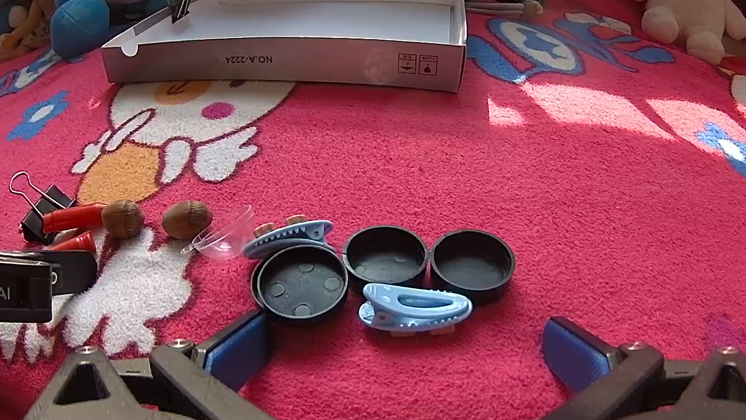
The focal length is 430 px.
Taking image rows numbered from the top, is the row of the small binder clip seen at 180,5 minus the row of the blue hair clip seen at 414,309 positive or negative?
=> negative
If x runs from the photo's left edge rightward, is the small binder clip seen at 180,5's x minus the blue hair clip seen at 414,309's x positive?
=> no
Compared with the blue hair clip seen at 414,309, does the small binder clip seen at 180,5 need the focus ring turned more toward infinity?
=> yes
Should the operator aim the camera further right or left to frame the small binder clip seen at 180,5 in the middle?
=> left
